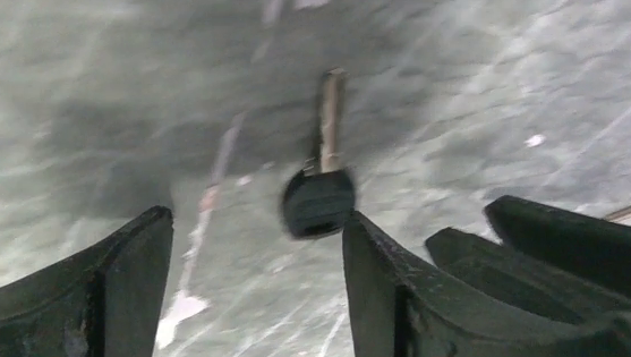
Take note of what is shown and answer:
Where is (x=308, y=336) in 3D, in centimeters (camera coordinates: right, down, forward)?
(-0.4, 7.3, 23.0)

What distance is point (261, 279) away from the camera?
0.190m

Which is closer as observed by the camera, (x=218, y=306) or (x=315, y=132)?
(x=315, y=132)

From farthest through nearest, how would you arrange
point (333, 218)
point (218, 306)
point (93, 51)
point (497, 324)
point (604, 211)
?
1. point (604, 211)
2. point (218, 306)
3. point (333, 218)
4. point (93, 51)
5. point (497, 324)

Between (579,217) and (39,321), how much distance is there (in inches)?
6.69

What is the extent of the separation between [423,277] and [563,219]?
10.6 cm

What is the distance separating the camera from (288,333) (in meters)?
0.223

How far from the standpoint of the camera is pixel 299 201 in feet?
0.527

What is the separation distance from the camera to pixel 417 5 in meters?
0.132

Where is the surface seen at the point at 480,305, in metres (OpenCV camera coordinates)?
(0.026, 0.020, 0.080)

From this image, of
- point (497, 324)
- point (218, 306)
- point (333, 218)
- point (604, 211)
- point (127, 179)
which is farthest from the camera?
point (604, 211)

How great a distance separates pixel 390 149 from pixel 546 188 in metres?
0.088

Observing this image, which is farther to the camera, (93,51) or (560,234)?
(560,234)

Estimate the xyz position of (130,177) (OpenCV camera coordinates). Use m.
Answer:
(-0.053, 0.000, 0.137)

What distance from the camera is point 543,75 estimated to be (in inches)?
6.60

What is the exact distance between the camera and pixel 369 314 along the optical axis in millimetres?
108

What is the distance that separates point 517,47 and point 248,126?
3.42 inches

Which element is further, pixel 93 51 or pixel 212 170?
pixel 212 170

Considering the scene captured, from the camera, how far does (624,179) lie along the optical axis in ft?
0.757

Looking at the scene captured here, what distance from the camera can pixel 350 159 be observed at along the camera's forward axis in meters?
0.163

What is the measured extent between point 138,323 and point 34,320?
0.050 m

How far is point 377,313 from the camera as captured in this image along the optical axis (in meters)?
0.099

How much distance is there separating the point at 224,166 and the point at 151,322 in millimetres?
49
